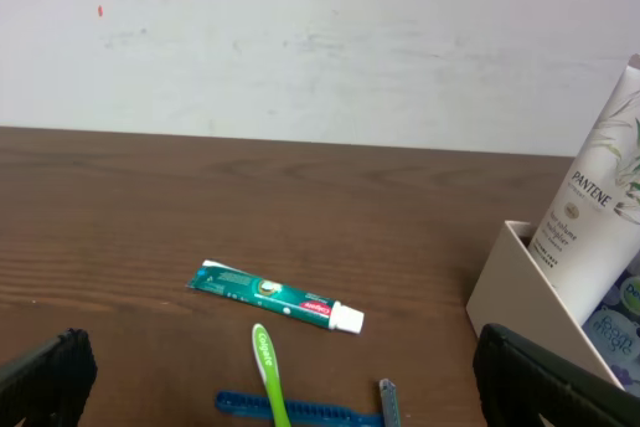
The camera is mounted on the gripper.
Input: With a depth crop keeping only points closer than some threshold, which of the white tube or the toothpaste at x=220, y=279 could be kept while the other is removed?
[A] the toothpaste [B] the white tube
Output: B
Input: If the gripper traveled in a straight line from the camera to each object, which trip would be shorter, the white tube or the toothpaste?
[A] the white tube [B] the toothpaste
Output: A
Input: To bring the white tube within the gripper's grasp, should the gripper travel toward the camera image's right side?
[A] no [B] yes
Output: B
Input: Which is horizontally closer to the image's left edge, the white tube or the toothpaste?
[A] the white tube [B] the toothpaste
Output: B
Input: For the toothpaste to come late in a sideways sweep across the picture, which side should the sweep start on, left or right?
[A] right [B] left
Output: A
